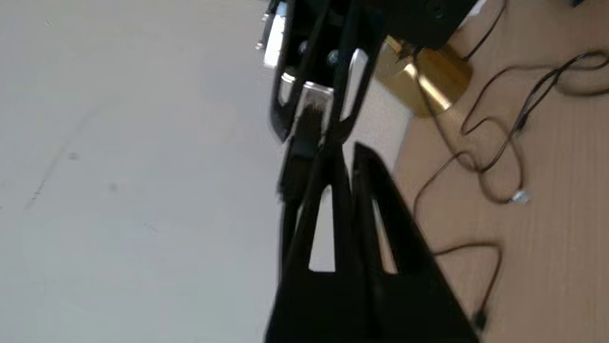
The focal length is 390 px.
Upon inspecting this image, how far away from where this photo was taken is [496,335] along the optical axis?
0.35 m

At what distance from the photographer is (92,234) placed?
1.271 feet

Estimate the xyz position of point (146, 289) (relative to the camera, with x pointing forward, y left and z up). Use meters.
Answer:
(0.400, 0.160, -0.119)

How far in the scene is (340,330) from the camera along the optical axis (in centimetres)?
7.0

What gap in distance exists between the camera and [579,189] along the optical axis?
36.2 cm

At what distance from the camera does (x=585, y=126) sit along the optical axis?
39.5cm

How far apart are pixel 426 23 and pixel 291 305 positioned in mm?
155

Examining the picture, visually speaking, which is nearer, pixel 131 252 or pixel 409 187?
pixel 131 252

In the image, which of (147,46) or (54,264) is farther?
(147,46)

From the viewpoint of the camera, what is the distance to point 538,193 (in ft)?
1.29

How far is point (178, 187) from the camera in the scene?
1.451 feet

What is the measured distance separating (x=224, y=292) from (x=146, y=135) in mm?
194

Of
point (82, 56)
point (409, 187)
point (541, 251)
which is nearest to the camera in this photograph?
point (541, 251)

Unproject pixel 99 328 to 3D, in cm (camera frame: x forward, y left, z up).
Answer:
(37.1, 19.2, -14.8)

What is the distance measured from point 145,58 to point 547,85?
47.9 cm

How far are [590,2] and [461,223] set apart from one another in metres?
0.34

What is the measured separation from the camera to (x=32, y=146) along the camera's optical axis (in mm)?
379
